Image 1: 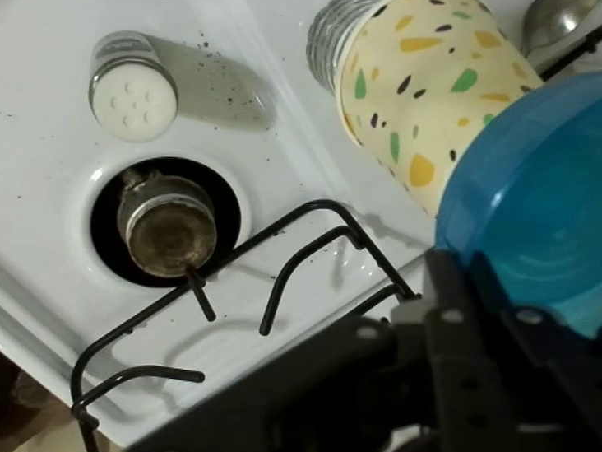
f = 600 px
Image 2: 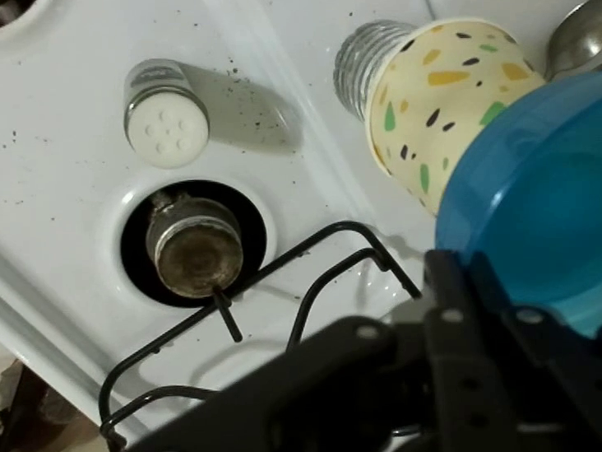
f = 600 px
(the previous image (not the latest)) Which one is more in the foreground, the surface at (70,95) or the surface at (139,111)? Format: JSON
{"answer": "surface at (139,111)"}
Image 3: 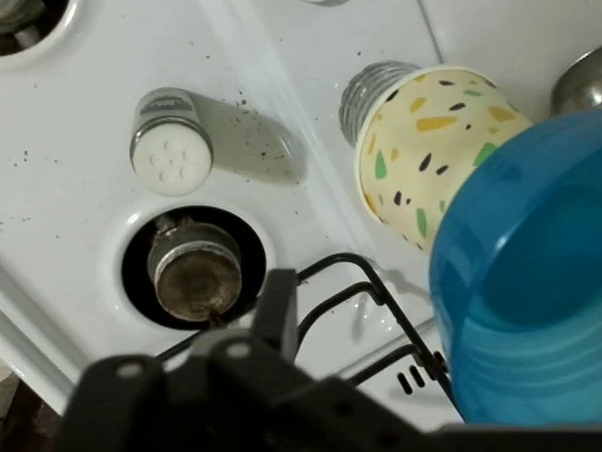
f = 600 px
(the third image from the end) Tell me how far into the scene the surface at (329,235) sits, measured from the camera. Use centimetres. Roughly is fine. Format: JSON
{"answer_cm": 40}
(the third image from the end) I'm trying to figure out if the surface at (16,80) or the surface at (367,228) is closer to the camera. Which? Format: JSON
{"answer": "surface at (16,80)"}
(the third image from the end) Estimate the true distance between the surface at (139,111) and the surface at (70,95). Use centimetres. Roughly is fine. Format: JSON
{"answer_cm": 10}
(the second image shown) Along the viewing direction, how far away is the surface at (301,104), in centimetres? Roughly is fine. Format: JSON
{"answer_cm": 39}
